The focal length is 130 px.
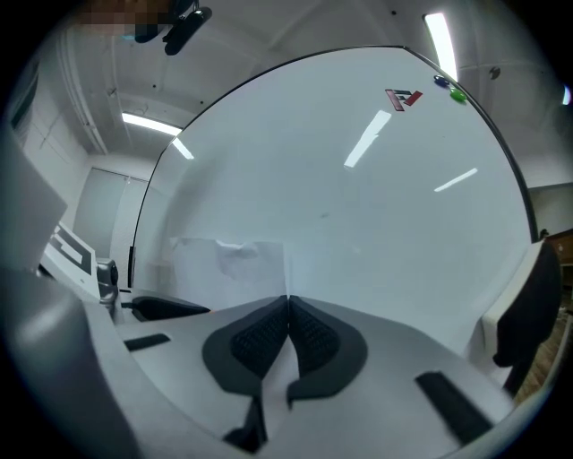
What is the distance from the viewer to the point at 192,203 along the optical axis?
0.702ft

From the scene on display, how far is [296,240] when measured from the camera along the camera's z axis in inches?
4.74

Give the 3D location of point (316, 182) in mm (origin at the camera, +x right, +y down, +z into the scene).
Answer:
(27, -45, 125)

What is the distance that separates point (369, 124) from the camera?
11.6cm

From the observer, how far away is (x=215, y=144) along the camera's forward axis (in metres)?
0.237

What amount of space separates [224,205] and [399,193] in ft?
0.645

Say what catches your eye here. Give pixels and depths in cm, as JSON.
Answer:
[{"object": "whiteboard", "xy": [357, 224], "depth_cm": 10.2}]

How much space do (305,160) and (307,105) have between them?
0.364 feet

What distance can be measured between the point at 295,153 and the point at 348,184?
2.86 inches

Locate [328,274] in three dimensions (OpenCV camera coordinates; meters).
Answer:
(0.032, 0.037, 0.103)

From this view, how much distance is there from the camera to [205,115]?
1.185 ft

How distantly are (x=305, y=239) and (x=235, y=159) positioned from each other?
0.549 feet

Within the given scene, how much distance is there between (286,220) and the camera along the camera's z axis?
0.422 feet

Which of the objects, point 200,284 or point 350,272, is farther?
point 200,284

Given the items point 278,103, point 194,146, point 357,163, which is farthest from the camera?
point 194,146

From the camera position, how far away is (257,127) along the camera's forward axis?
0.619ft

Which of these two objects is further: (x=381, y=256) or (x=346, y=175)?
(x=346, y=175)

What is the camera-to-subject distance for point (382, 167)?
0.335ft
